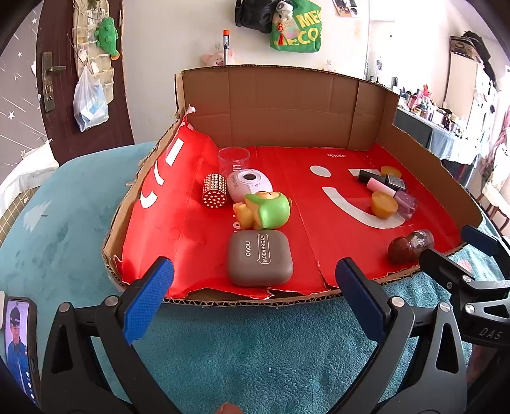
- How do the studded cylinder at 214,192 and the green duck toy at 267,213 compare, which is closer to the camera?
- The green duck toy, I think.
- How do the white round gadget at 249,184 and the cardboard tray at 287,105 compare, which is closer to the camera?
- The white round gadget, I think.
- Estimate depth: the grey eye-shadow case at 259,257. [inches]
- 5.4 in, roughly.
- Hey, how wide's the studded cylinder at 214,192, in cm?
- I'd say 2.5 cm.
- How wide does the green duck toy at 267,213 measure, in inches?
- Around 1.3 in, I'd say.
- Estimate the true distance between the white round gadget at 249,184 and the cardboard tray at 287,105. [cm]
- 16.8 cm
